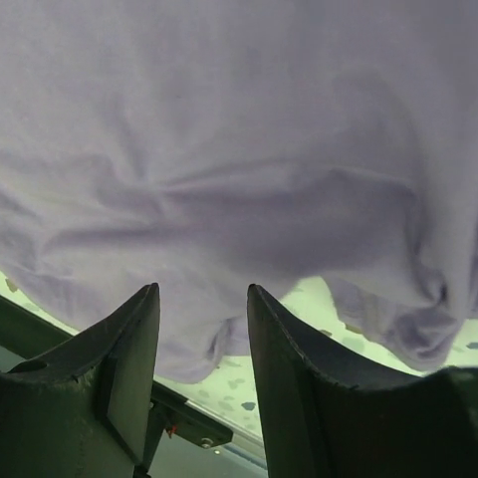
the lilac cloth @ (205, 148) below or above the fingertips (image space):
Above.
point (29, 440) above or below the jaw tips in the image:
Below.
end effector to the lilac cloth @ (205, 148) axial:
2.7 inches.
